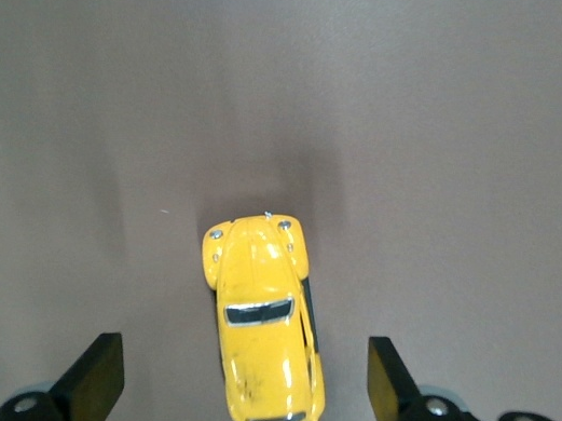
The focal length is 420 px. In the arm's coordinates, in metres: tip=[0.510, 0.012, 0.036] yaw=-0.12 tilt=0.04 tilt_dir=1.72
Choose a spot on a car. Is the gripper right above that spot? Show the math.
Car: pixel (261, 339)
Spot straight below the gripper: (249, 340)
Offset right in the picture ≈ 0.005 m
Offset up in the picture ≈ 0.001 m
Picture right, in the arm's axes = (cos(yaw), sin(yaw)) = (cos(-0.12), sin(-0.12)) = (0.993, -0.120)
Picture up, in the arm's axes = (-sin(yaw), cos(yaw)) = (0.120, 0.993)
Move = offset right × picture right + offset up × picture up = 0.005 × (0.993, -0.120) + 0.001 × (0.120, 0.993) = (0.005, 0.000) m
Goal = tip + move = (0.510, 0.012) + (0.005, 0.000) = (0.515, 0.012) m
Distance to move = √(0.005² + 0.000²) = 0.005 m
Lined up (within 0.02 m)? 0.005 < 0.02, so yes
